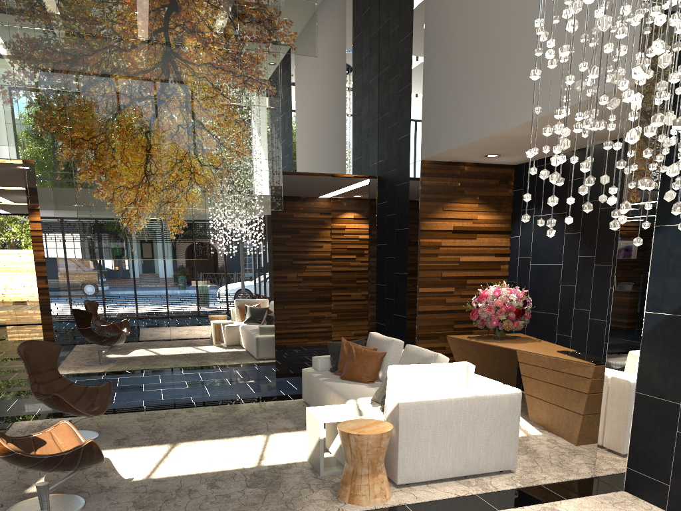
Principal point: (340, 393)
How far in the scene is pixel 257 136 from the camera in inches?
259

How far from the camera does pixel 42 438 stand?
4.01 m

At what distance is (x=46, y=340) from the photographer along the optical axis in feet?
32.2

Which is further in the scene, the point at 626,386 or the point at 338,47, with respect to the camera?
the point at 338,47

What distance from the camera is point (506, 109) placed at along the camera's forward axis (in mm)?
5165

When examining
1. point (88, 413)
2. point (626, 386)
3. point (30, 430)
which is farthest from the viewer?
point (30, 430)

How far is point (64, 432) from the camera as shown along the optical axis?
4.10 m

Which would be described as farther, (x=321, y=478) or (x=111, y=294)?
(x=111, y=294)

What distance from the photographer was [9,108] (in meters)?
5.78

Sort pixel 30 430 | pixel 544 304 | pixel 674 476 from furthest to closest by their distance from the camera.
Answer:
1. pixel 544 304
2. pixel 30 430
3. pixel 674 476

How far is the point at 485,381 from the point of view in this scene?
15.3ft

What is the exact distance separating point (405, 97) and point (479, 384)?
14.3ft

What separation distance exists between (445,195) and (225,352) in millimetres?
3533

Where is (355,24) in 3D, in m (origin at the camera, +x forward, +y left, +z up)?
(7.53, -0.20, 4.84)

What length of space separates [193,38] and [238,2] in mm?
637

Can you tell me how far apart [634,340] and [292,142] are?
537cm

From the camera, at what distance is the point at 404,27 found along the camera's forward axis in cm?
693

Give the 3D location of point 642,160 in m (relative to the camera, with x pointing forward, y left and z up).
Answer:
(3.81, -2.01, 1.55)

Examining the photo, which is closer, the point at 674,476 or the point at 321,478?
the point at 674,476

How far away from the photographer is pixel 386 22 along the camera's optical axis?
24.3 ft

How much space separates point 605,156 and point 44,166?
18.9 feet

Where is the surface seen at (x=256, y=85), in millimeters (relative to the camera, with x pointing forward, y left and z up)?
(6455, 947, 3464)

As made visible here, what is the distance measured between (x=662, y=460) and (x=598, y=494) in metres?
0.50
